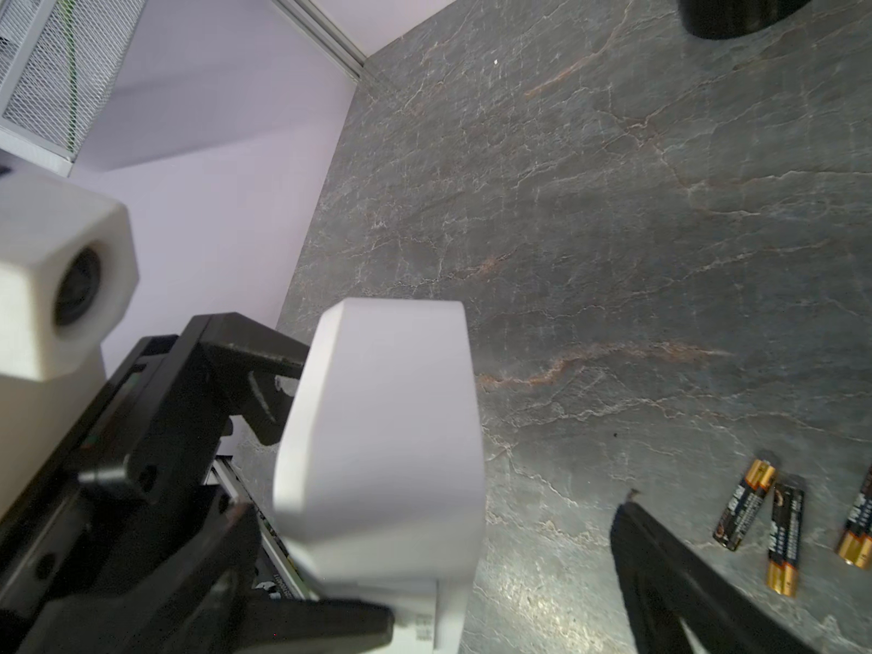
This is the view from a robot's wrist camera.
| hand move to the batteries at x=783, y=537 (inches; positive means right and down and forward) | 6.4, 2.9, 1.9 |
